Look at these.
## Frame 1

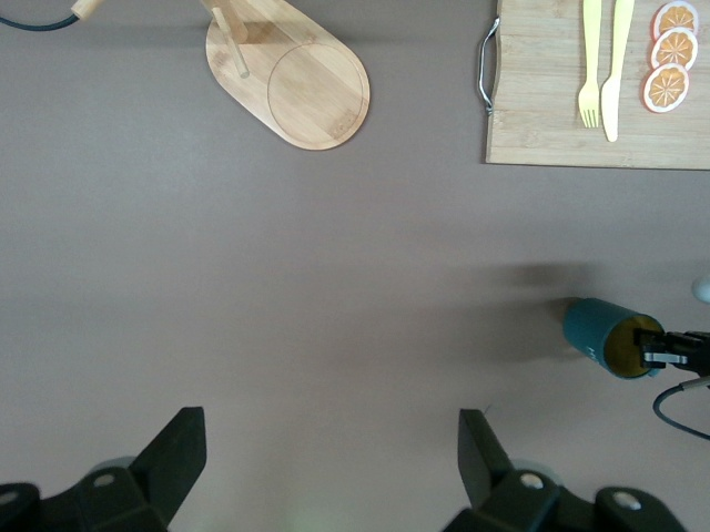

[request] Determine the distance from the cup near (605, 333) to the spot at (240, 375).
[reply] approximately 19.2 in
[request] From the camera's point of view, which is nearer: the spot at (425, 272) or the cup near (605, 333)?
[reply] the cup near (605, 333)
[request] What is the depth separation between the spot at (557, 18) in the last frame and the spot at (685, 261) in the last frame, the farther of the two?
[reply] approximately 3.3 in
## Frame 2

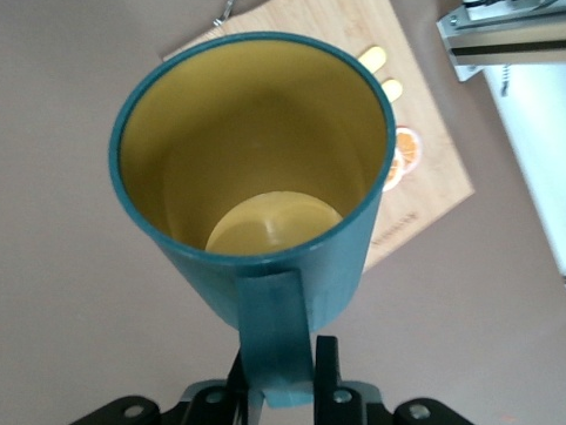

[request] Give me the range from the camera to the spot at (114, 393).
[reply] approximately 21.8 in
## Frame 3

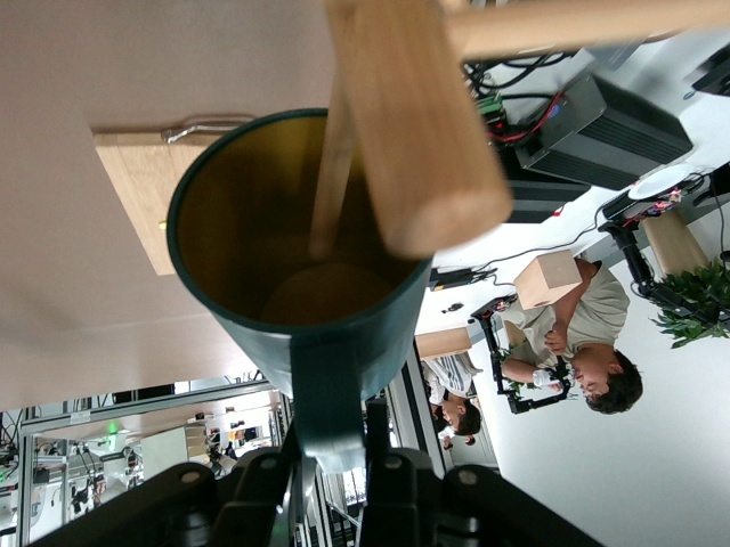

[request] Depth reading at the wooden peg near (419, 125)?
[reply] approximately 3.1 in
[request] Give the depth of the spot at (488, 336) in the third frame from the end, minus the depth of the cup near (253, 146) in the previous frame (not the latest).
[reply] 17.0 in
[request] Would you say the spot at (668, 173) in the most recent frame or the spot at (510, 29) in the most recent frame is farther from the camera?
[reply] the spot at (668, 173) in the most recent frame
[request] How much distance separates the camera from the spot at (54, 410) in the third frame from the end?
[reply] approximately 24.4 in
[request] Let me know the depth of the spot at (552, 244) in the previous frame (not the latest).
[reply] approximately 26.2 in
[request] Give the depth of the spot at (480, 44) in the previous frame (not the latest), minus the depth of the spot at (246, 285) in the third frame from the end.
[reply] -4.9 in
